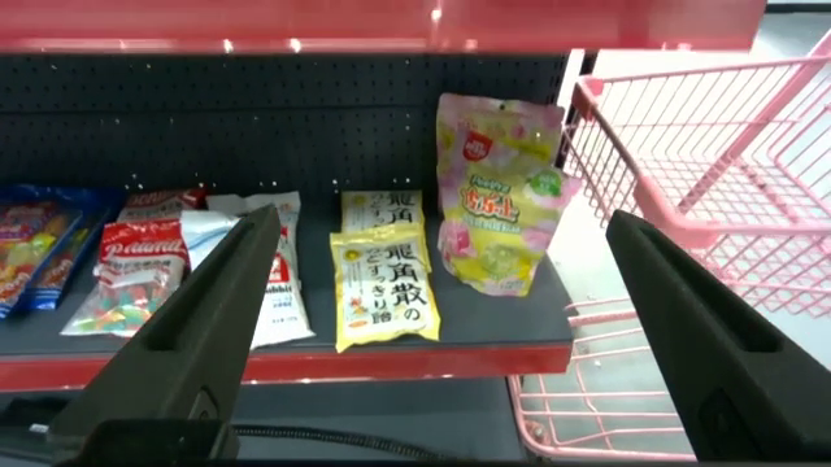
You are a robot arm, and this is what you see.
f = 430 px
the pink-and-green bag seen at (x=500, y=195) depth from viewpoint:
49.7 cm.
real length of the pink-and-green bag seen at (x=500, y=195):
25.7 cm.
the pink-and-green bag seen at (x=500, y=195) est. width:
16.8 cm.
